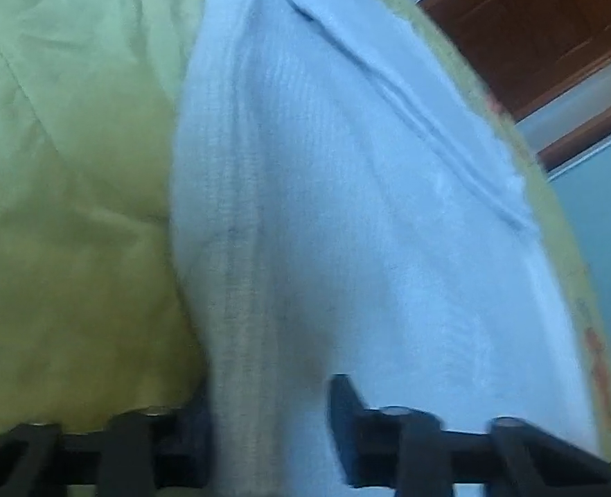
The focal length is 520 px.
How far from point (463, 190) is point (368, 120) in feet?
0.468

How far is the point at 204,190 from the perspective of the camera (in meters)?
0.154

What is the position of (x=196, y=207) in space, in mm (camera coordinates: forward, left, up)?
(152, 32, 12)

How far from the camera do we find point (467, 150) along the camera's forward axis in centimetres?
45.7

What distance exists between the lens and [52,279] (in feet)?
0.422

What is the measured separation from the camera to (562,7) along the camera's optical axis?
2.227 meters

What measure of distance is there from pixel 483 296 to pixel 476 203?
12.8 centimetres

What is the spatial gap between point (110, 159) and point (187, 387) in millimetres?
78

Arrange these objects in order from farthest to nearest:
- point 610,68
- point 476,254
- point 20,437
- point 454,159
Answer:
1. point 610,68
2. point 454,159
3. point 476,254
4. point 20,437

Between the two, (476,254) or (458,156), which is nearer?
(476,254)

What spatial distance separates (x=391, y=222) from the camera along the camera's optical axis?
0.282 m

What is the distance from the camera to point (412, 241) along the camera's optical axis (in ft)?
0.975

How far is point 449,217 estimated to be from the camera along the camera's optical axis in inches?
14.74

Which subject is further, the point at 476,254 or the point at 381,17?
the point at 381,17

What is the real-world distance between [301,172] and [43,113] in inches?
4.74

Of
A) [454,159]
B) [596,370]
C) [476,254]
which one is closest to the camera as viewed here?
[476,254]

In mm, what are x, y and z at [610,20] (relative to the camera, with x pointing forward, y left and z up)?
(2224, -1628, 1211)

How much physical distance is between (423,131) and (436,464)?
369mm

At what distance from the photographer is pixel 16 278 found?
120mm

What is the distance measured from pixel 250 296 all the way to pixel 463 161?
36.3 cm

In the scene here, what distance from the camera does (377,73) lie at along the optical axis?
38.4cm

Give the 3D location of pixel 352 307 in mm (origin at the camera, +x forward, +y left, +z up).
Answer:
(223, -21, -25)
